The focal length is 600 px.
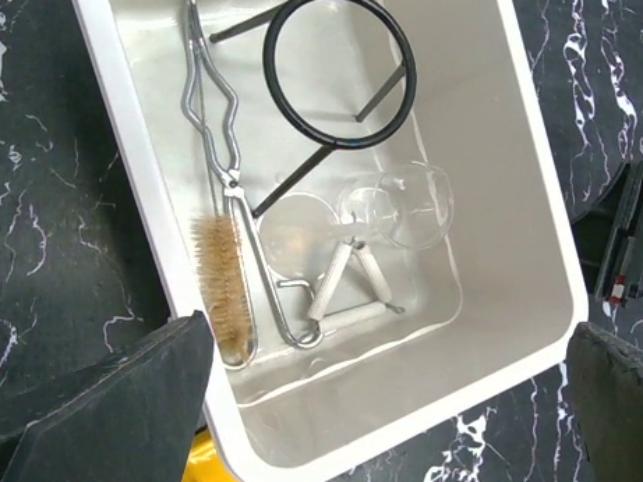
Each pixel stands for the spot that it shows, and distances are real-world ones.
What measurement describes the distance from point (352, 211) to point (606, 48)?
309mm

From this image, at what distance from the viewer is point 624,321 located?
1.735 ft

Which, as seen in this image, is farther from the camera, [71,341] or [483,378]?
[71,341]

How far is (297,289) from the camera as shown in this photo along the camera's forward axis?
419mm

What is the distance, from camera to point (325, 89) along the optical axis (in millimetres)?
434

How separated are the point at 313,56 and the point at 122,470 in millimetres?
368

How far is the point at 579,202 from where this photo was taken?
51.9 cm

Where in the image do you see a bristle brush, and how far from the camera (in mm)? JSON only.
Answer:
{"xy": [222, 279], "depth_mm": 390}

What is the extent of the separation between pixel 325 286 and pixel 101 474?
0.305 meters

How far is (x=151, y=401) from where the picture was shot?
0.119 metres

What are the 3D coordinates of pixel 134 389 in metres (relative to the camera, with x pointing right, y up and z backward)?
(-0.033, -0.027, -0.111)

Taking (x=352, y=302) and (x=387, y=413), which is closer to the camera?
(x=387, y=413)

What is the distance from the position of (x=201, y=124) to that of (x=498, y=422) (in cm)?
32.1

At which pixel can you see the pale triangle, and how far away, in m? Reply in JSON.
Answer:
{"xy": [350, 293], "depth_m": 0.432}

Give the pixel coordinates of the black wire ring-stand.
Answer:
[341, 67]

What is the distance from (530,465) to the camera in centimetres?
48.3

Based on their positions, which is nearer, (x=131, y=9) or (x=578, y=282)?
(x=578, y=282)

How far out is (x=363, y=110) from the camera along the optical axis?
0.421 metres

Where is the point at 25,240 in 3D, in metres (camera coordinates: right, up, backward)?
(-0.168, 0.000, -0.367)

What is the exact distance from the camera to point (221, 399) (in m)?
0.255
